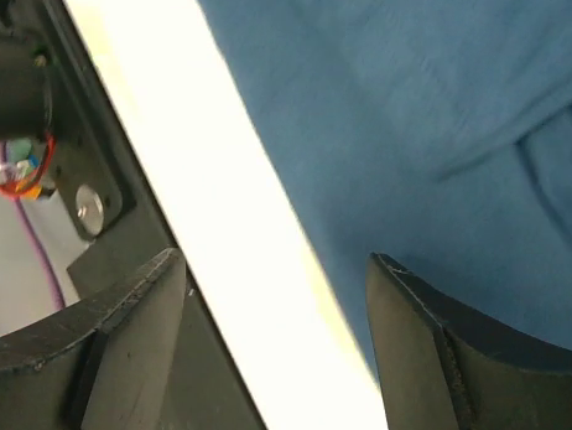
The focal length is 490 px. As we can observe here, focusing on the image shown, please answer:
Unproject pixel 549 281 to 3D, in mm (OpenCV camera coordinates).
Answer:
(77, 20, 142)

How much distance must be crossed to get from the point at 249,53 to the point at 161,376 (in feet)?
0.405

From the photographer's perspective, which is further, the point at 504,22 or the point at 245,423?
the point at 245,423

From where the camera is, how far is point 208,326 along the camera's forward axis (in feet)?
0.862

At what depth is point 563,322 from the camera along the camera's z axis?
0.142 metres

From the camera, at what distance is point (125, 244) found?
0.294 meters

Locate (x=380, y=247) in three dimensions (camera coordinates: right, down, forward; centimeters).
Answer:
(3.4, 1.1, 17.5)

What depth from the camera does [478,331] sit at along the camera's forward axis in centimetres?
8.6

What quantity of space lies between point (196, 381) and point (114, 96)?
16.8 centimetres

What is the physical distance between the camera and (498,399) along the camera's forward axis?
0.062m

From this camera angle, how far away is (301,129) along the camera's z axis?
0.183 meters

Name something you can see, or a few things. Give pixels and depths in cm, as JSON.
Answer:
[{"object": "flat teal blue t-shirt", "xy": [484, 56], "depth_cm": 13.5}]

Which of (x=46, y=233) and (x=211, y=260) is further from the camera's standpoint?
(x=46, y=233)

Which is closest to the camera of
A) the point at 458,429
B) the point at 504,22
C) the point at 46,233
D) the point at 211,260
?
the point at 458,429

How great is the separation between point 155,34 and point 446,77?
0.148 meters

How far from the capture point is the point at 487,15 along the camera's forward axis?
0.131 metres

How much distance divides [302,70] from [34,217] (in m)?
0.295

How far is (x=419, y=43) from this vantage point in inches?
5.76
